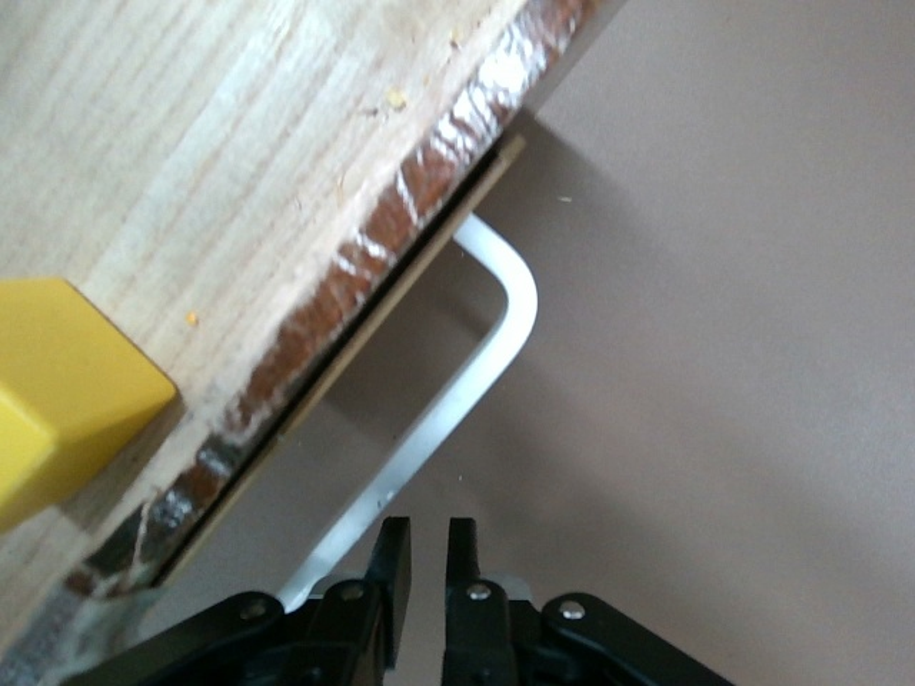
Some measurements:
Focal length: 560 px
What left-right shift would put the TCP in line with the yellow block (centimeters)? left by 8.6 cm
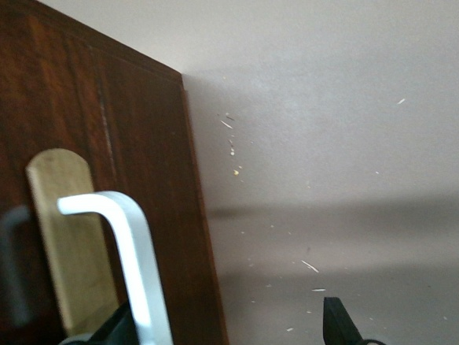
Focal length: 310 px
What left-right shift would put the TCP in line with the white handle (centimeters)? left by 4.2 cm
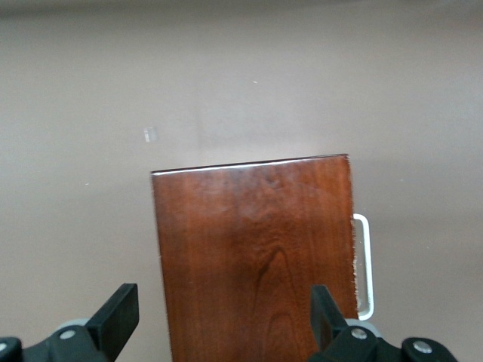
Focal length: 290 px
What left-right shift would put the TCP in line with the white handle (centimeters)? right by 21.9 cm
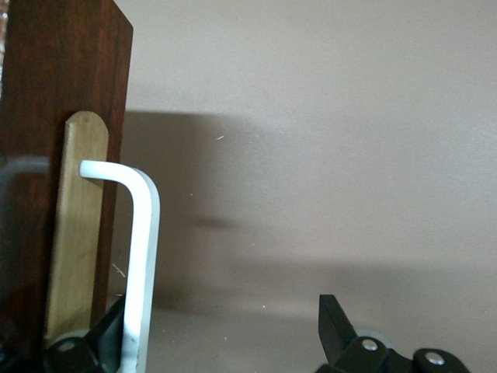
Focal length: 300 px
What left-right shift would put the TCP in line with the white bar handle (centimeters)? left by 3.1 cm
